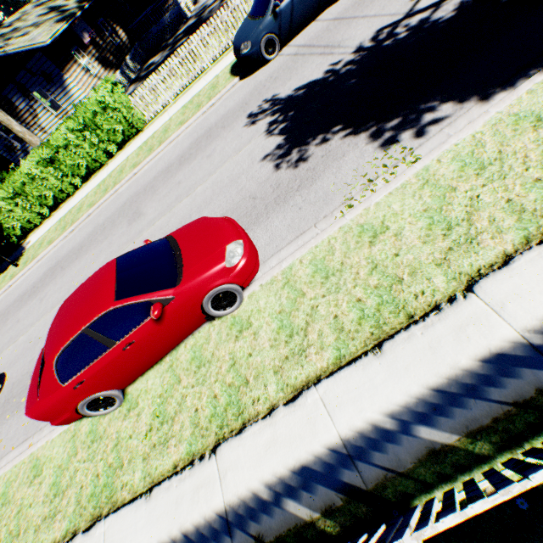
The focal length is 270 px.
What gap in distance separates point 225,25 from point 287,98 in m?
7.91

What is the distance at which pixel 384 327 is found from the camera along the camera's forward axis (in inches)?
138

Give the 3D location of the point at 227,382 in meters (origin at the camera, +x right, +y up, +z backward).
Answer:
(-0.69, -1.75, -4.29)

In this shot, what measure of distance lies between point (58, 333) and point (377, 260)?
207 inches

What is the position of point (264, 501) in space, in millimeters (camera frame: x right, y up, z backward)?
(-87, -2770, -3277)

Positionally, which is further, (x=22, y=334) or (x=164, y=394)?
(x=22, y=334)

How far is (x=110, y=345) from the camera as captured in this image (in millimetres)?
4379

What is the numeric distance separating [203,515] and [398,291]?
391 cm

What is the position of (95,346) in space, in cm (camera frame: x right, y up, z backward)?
(-282, -120, -435)

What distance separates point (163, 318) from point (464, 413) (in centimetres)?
409

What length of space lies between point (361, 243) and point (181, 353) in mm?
3749

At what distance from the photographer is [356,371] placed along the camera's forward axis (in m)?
3.44

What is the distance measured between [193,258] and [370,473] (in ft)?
12.2

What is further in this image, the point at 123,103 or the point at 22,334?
the point at 123,103

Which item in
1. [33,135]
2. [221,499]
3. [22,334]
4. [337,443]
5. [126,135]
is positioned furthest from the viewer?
[33,135]

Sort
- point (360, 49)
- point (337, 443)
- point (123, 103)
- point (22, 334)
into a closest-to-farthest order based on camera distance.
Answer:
point (337, 443) → point (360, 49) → point (22, 334) → point (123, 103)

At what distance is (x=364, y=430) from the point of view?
10.2 feet

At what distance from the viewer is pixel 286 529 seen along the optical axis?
3039 mm

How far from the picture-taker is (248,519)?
3270mm

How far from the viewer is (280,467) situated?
3359mm

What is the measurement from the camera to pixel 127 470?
14.6 ft

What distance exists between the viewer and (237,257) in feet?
14.8
